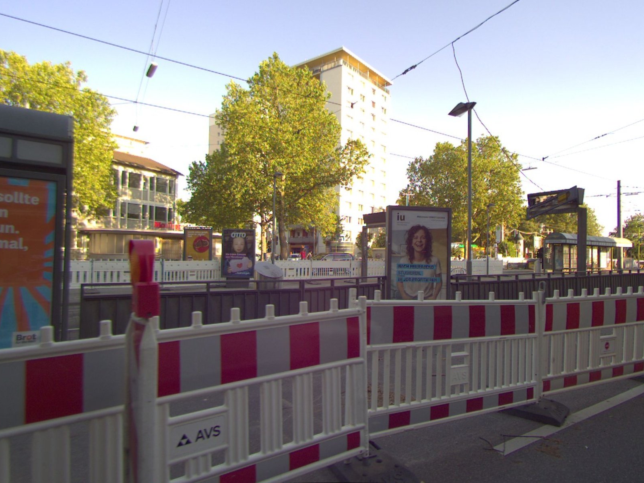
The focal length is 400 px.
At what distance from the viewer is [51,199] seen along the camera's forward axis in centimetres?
435

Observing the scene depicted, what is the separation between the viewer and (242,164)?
33412 millimetres

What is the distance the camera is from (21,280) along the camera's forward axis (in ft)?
13.9

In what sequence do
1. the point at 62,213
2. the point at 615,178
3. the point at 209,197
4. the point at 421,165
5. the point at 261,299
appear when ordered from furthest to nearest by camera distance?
the point at 421,165, the point at 209,197, the point at 615,178, the point at 261,299, the point at 62,213

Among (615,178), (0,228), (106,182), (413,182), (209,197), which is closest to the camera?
(0,228)

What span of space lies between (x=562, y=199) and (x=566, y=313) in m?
8.94

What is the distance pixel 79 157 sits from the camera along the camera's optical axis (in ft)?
109

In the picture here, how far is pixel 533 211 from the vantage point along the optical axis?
12.1m

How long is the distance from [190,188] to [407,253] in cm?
4221

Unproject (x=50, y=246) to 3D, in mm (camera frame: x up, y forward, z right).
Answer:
(-53, 4362, -2885)

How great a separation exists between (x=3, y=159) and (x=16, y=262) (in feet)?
3.34

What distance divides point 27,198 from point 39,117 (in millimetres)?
950

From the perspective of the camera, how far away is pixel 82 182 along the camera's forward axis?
36.8 m

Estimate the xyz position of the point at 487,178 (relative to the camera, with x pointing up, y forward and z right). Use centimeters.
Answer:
(777, 4982, 2121)

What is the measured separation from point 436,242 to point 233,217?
39.8 metres

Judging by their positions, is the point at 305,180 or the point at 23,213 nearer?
the point at 23,213

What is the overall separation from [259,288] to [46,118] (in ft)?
10.3

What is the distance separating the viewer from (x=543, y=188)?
12.0 m

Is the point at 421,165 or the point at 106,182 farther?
the point at 421,165

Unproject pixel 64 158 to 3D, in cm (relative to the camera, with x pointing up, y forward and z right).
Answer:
(87, 446, -280)

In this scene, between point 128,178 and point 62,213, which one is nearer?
point 62,213

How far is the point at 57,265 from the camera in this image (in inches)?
171

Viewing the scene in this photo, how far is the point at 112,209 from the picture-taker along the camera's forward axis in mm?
49626
